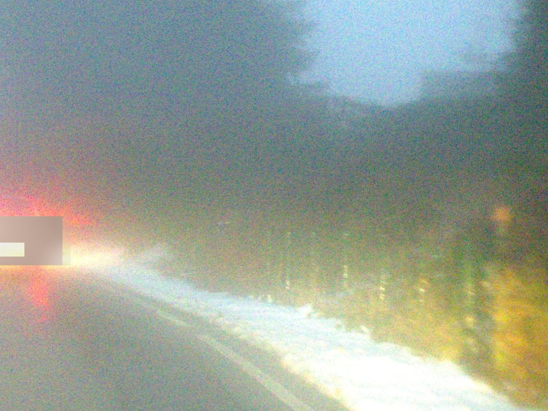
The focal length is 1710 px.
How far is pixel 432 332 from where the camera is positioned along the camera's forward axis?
46.2 ft

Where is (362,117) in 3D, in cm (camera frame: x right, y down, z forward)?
(170, -168, 3294)

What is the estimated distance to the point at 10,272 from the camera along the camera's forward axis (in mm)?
28441

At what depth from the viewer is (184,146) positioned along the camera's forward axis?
33939 millimetres

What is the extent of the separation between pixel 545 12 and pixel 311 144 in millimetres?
18185

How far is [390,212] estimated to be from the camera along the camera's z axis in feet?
70.9

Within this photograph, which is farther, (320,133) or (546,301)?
(320,133)

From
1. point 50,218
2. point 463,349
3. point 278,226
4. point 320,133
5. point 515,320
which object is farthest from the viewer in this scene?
point 320,133

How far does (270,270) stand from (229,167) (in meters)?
9.30

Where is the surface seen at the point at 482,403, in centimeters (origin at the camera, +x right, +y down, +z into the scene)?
(142, 134, 1171)

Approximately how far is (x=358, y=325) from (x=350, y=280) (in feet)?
5.70

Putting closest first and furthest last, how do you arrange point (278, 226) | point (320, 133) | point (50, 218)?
point (278, 226) → point (50, 218) → point (320, 133)

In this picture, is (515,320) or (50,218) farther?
(50,218)

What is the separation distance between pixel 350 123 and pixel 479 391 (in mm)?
21048

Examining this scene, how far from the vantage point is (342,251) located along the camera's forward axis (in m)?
19.1

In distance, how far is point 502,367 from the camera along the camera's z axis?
40.5 feet

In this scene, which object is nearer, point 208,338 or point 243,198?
point 208,338

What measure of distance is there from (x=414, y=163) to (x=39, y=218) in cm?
784

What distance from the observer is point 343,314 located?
1848 centimetres

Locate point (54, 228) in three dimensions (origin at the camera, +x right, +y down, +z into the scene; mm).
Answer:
(-3703, 382, 28700)

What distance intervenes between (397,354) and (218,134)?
19928 millimetres

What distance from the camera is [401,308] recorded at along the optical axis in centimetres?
1598

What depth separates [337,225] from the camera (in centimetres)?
2279
